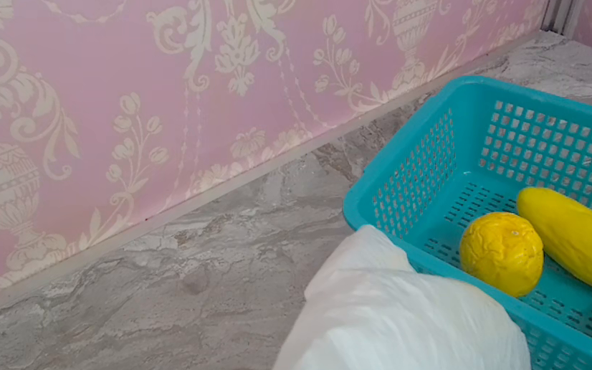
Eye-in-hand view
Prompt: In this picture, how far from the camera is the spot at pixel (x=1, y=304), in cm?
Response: 51.0 centimeters.

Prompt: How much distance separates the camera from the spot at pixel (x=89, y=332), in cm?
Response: 48.1 centimeters.

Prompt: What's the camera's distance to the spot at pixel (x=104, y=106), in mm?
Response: 505 millimeters.

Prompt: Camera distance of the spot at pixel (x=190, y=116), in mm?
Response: 571 millimeters.

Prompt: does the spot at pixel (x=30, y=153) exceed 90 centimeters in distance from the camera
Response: No.

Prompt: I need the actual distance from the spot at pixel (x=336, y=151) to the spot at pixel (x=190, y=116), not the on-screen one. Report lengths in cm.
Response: 21.0 centimeters.

